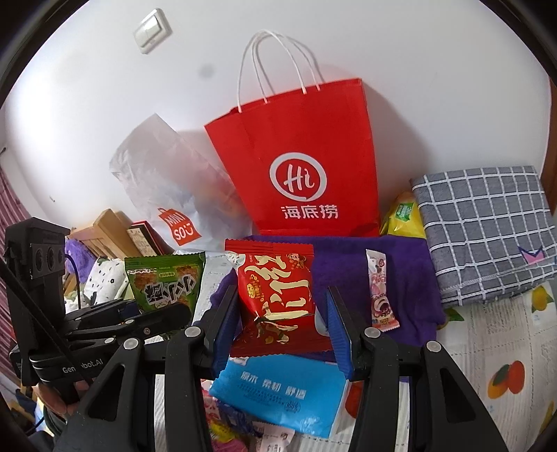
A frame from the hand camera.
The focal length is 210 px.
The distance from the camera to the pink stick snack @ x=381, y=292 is 0.27 metres.
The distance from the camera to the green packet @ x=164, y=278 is 0.15 metres.
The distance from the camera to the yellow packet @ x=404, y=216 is 0.32 metres.
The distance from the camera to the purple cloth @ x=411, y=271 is 0.28 metres.
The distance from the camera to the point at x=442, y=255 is 0.25 metres.
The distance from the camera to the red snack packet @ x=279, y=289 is 0.11 metres.
